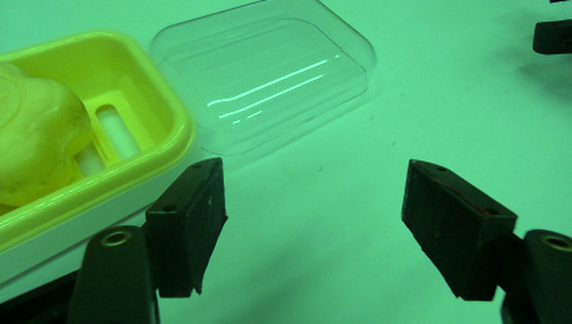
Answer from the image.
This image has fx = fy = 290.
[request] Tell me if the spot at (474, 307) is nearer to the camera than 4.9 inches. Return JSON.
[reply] {"result": false}
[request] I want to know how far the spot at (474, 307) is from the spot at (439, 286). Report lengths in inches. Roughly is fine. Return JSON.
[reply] {"result_in": 1}
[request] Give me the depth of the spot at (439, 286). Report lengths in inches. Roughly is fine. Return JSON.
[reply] {"result_in": 8}
